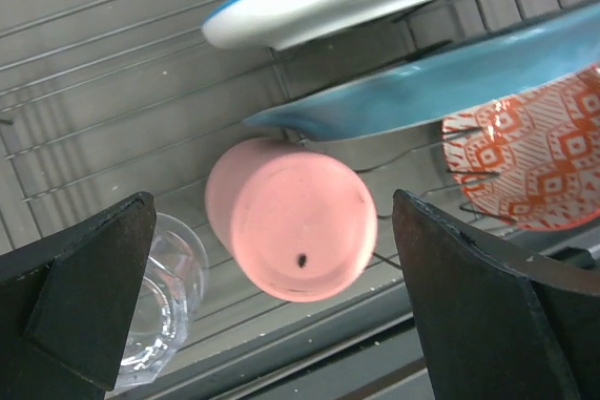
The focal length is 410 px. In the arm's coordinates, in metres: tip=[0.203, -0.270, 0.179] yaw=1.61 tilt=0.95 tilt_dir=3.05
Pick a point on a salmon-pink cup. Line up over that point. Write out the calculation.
Salmon-pink cup: pixel (292, 213)
Going straight down, the gripper lands at: (266, 199)
Gap right in the image ≈ 0.011 m
Gap up in the image ≈ -0.006 m
Image right, in the arm's axes = (cos(yaw), sin(yaw)) = (cos(1.61), sin(1.61)) = (-0.039, 0.999)
Image up, in the arm's axes = (-sin(yaw), cos(yaw)) = (-0.999, -0.039)
Move = gap right × image right + gap up × image up = 0.011 × (-0.039, 0.999) + (-0.006) × (-0.999, -0.039) = (0.006, 0.011) m
Target = tip + move = (0.203, -0.270) + (0.006, 0.011) = (0.209, -0.259) m
Length of the move = √(0.006² + 0.011²) = 0.013 m
Lined up before moving (within 0.02 m)? 0.013 < 0.02, so yes
